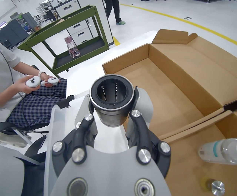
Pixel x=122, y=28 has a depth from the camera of two hundred seventeen centimetres.
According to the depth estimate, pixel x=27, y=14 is four hundred twenty-three centimetres from the camera.
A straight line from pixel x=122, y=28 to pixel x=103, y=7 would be eighty-four centimetres long.
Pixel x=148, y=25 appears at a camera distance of one hundred ninety centimetres.
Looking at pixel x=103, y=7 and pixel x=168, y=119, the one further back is pixel x=103, y=7.
